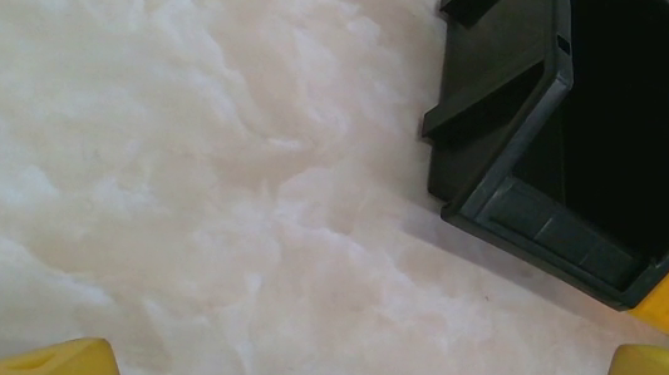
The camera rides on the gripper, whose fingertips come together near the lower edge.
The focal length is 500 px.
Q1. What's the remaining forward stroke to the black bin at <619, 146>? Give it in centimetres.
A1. I'd say 18.5cm.

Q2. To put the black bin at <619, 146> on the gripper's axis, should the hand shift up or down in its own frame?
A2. Go down.

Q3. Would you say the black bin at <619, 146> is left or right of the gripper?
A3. Going by the photo, right.

